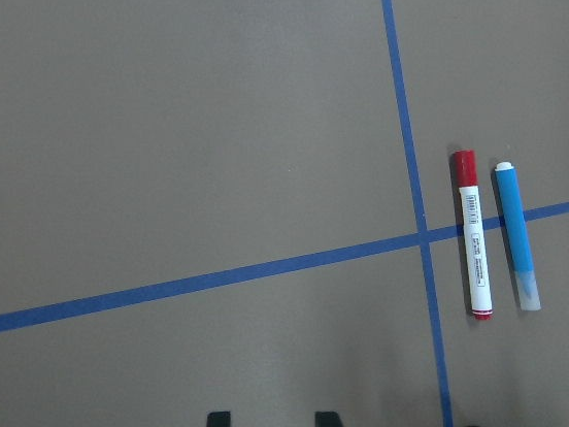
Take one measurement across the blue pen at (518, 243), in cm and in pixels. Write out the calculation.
True size ≈ 13.4 cm
Edge pixels: (503, 162), (531, 309)
Apparent size = √((531 − 503)² + (309 − 162)²) = 150 px
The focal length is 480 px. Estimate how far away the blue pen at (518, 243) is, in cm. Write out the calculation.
Depth = focal length × true size / apparent size = 480 × 13.4 / 150 = 42.9 cm
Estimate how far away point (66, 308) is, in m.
0.29
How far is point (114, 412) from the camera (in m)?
0.30
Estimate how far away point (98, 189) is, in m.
0.31
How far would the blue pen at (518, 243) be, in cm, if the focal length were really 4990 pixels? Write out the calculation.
Depth = focal length × true size / apparent size = 4990 × 13.4 / 150 = 445.8 cm
